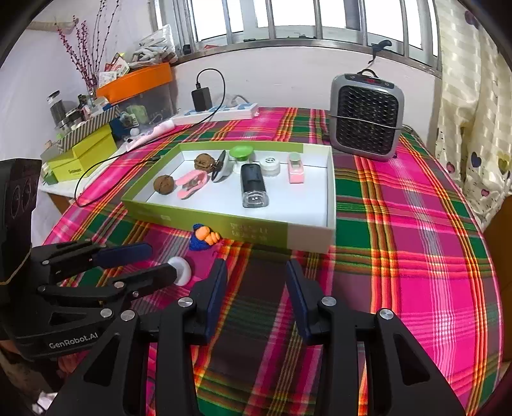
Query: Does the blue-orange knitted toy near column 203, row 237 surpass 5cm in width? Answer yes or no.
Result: no
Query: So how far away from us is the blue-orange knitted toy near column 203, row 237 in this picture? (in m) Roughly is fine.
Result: 0.17m
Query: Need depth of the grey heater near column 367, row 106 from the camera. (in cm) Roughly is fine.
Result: 22cm
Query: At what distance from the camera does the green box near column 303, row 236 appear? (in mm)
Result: 156mm
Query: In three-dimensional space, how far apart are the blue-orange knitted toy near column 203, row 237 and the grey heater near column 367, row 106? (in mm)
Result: 275mm
